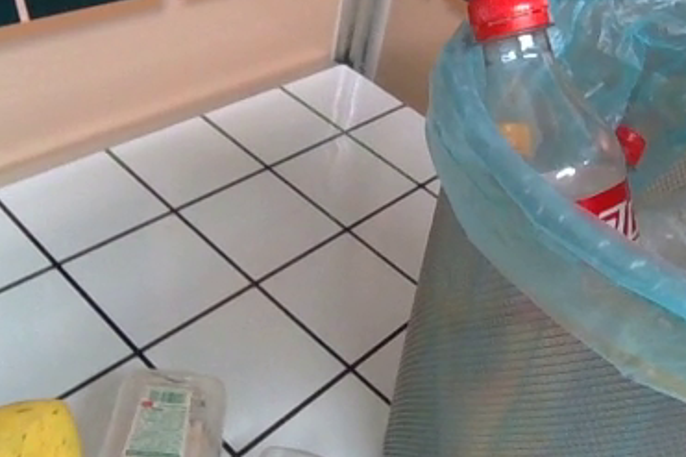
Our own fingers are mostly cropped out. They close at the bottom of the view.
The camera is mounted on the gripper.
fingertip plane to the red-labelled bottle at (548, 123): 7 in.
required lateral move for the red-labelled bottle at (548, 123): Right.
